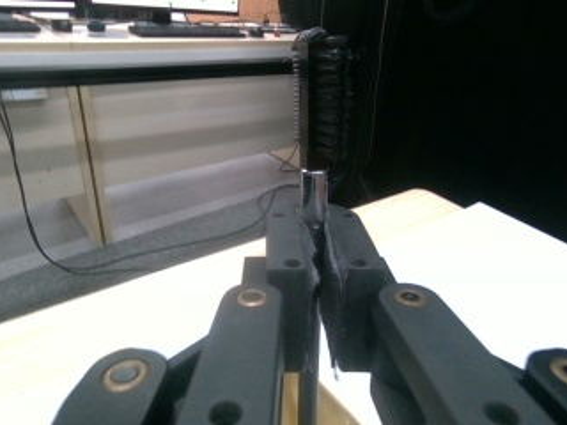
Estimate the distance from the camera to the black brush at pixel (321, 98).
9.1 cm
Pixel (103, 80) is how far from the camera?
83.5 cm
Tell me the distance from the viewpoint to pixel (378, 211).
57.2 cm
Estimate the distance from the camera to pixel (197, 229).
165.7 cm
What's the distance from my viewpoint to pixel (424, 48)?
136.4 cm
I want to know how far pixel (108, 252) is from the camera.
144.8 cm
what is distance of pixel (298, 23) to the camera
192.7 cm
